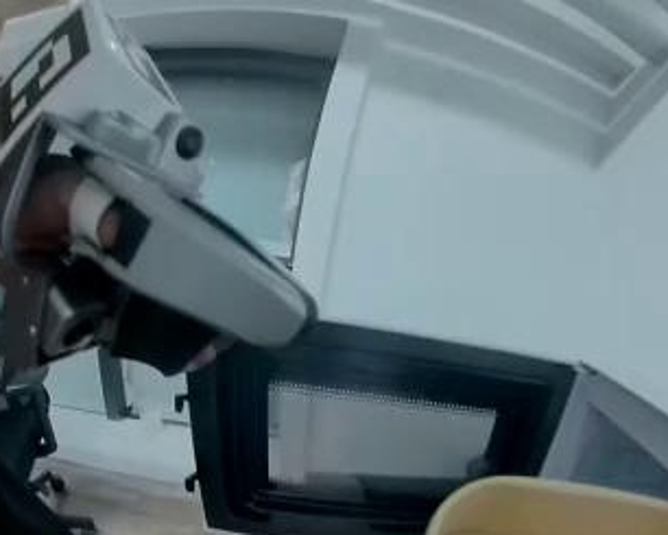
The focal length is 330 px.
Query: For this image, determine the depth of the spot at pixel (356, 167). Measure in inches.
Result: About 45.2 inches.
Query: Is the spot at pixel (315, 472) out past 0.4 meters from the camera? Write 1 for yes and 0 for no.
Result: 0
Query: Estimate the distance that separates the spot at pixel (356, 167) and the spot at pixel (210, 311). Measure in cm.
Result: 108.9 centimeters
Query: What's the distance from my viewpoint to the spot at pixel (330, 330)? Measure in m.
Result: Somewhere near 0.262 meters.
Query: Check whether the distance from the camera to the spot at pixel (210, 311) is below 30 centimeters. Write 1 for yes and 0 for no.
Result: 1
